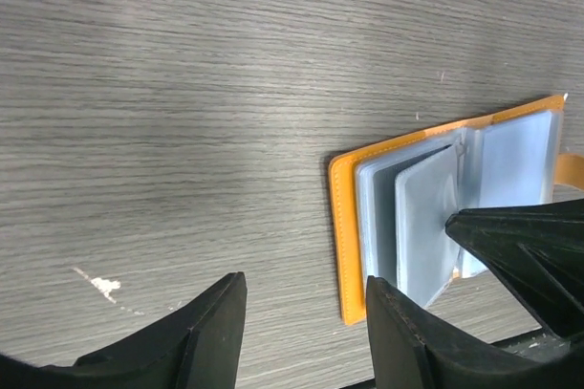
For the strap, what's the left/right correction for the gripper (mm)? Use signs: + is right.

171

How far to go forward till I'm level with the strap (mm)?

106

